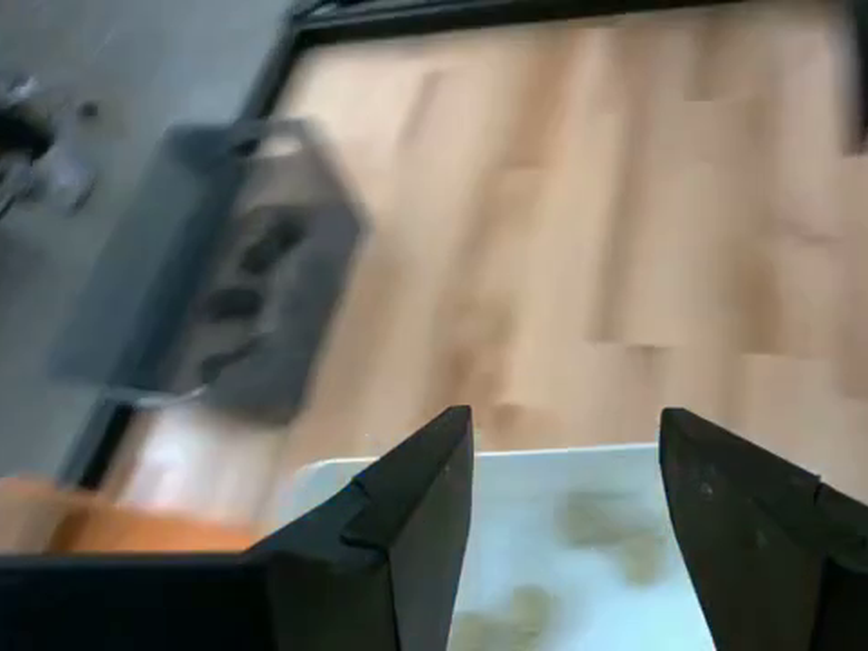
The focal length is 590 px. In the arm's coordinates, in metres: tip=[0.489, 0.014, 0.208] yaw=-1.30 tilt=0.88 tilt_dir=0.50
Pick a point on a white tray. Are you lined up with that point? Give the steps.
White tray: pixel (612, 615)
Where the gripper would land, going straight down: (647, 565)
Offset right in the picture ≈ -0.019 m
Offset up in the picture ≈ -0.022 m
Picture right, in the arm's axes = (cos(yaw), sin(yaw)) = (cos(-1.30), sin(-1.30)) = (0.267, -0.964)
Picture up, in the arm's axes = (-sin(yaw), cos(yaw)) = (0.964, 0.267)
Move = offset right × picture right + offset up × picture up = -0.019 × (0.267, -0.964) + (-0.022) × (0.964, 0.267) = (-0.026, 0.012) m
Goal = tip + move = (0.489, 0.014) + (-0.026, 0.012) = (0.463, 0.026) m
Distance to move = √((-0.026)² + 0.012²) = 0.029 m
Lined up (within 0.02 m)? 0.029 ≥ 0.02, so no
